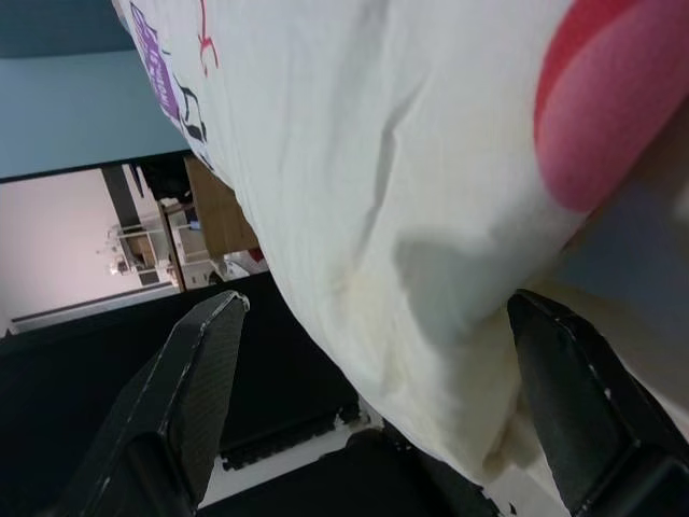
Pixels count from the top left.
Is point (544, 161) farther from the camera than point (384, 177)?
Nope.
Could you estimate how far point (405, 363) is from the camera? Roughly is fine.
5 inches.
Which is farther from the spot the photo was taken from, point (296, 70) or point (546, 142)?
Point (296, 70).
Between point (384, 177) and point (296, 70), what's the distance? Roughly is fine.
2 inches.
